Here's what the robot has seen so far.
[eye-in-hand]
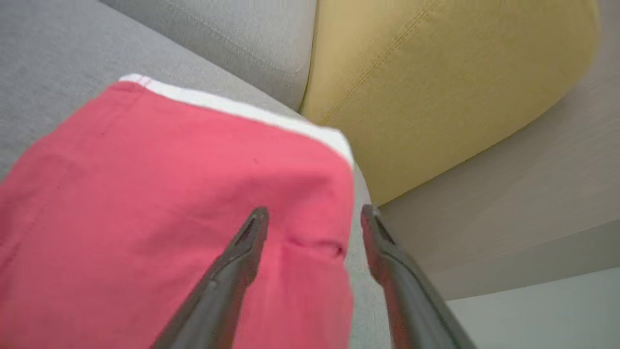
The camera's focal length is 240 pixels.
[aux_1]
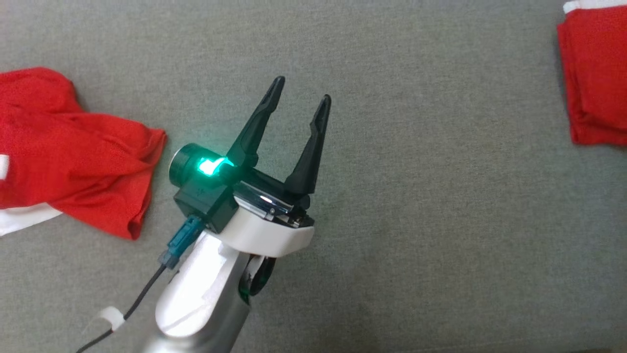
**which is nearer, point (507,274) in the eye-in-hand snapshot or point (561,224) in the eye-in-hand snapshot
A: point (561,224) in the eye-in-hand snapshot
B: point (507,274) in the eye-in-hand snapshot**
A: point (561,224) in the eye-in-hand snapshot

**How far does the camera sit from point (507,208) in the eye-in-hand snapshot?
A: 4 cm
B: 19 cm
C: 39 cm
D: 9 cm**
C: 39 cm

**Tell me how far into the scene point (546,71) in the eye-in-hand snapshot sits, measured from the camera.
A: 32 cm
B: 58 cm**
A: 32 cm

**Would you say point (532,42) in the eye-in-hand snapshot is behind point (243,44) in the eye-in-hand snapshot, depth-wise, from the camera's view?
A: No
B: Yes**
A: No

